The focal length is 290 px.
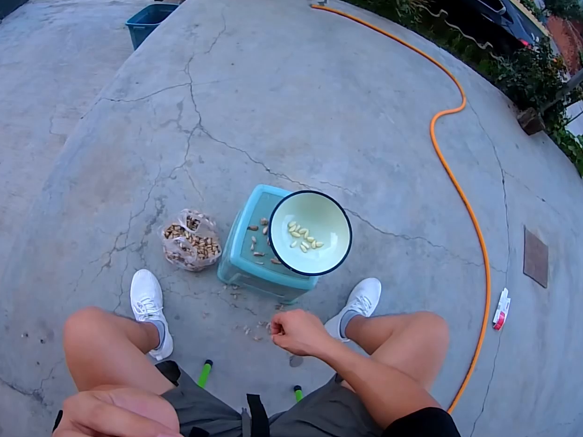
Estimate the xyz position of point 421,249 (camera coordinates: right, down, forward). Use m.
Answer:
(0.551, 0.126, 1.122)

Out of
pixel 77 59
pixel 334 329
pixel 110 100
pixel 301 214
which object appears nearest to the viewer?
pixel 301 214

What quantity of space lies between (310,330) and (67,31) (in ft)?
11.320

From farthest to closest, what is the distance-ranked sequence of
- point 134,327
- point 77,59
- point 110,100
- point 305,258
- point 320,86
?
point 77,59, point 320,86, point 110,100, point 305,258, point 134,327

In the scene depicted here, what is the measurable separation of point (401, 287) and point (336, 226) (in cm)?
56.3

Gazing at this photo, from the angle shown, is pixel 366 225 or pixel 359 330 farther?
pixel 366 225

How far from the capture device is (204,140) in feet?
3.412

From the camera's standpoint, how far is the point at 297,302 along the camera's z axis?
3.107 feet

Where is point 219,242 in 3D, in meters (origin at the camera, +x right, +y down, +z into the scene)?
(-0.234, 0.079, 0.914)

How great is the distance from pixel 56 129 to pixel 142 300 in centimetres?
152.3

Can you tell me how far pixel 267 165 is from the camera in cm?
106.7

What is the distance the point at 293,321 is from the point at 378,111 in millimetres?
1152

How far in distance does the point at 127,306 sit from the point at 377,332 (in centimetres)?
75.9

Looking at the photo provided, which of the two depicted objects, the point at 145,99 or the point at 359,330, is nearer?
the point at 359,330

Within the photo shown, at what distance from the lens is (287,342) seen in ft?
1.572

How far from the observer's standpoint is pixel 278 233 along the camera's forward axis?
25.24 inches

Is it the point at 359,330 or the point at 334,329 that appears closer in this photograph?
the point at 359,330

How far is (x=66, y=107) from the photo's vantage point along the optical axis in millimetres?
1465

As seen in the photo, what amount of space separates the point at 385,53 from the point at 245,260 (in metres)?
1.560

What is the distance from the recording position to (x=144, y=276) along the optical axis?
0.813 meters

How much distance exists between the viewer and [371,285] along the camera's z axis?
976 millimetres

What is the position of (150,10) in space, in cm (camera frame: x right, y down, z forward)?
(-97.9, -157.8, 153.4)

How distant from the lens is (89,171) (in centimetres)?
90.7
